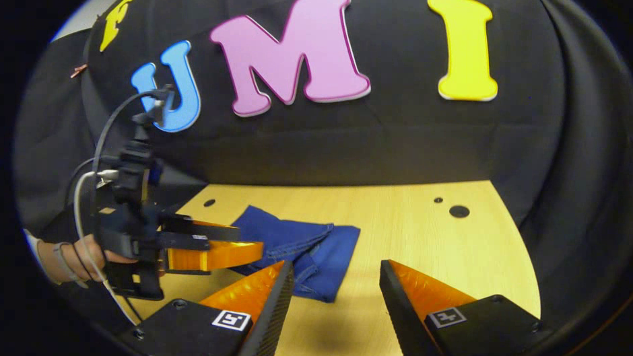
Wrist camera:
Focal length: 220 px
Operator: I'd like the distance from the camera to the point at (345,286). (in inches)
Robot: around 14.6 in
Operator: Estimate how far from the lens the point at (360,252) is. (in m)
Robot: around 0.445 m
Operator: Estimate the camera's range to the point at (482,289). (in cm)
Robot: around 25.9 cm
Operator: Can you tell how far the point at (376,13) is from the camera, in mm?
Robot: around 312 mm
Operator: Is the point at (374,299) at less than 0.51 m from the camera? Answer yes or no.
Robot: yes
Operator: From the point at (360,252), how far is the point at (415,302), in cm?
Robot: around 37.9 cm
